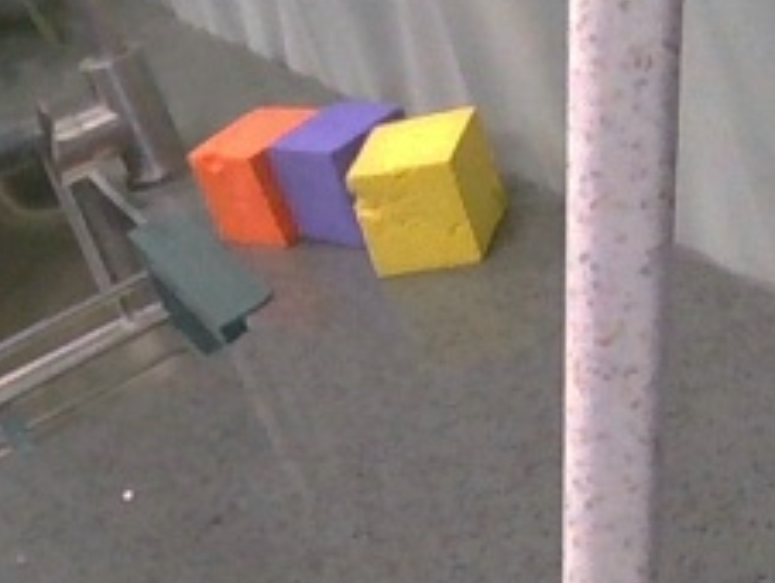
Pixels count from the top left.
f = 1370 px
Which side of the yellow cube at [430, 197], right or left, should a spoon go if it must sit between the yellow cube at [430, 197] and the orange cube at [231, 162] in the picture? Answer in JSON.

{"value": "left"}

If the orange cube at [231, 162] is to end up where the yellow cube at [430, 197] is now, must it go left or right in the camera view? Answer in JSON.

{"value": "right"}

